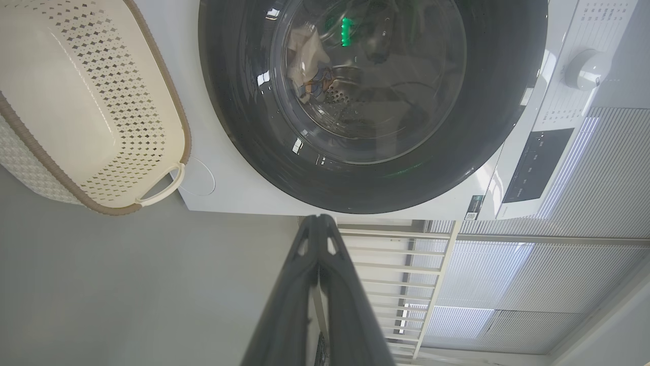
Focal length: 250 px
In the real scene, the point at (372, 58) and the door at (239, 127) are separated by 9.9 in, point to point.
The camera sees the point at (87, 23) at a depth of 12.8 in.
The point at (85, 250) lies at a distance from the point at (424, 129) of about 22.7 in.
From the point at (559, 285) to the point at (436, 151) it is 71.0 in.
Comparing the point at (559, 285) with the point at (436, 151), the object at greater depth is the point at (559, 285).
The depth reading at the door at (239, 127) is 15.3 in.
